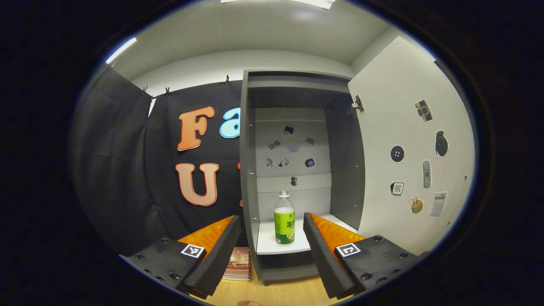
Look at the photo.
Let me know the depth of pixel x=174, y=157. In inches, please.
30.7

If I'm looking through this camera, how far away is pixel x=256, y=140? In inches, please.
25.2

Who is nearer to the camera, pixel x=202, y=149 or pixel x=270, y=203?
pixel x=270, y=203

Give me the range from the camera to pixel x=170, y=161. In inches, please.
30.6

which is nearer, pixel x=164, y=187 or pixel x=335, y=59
pixel x=164, y=187

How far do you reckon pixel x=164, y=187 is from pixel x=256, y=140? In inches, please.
32.2

